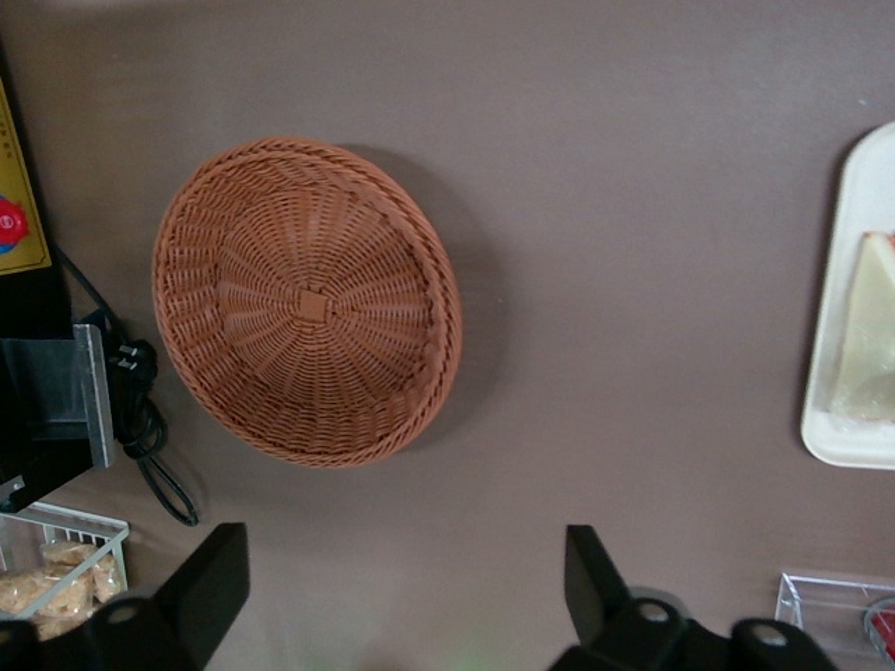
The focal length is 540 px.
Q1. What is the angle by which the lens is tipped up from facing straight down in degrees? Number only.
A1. 22

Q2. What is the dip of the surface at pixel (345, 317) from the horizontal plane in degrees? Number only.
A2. 0

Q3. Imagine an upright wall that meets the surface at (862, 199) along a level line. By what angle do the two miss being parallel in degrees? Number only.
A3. 89

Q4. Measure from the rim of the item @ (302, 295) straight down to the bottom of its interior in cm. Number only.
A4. 4.5

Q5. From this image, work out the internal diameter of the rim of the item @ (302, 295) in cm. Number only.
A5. 27.3

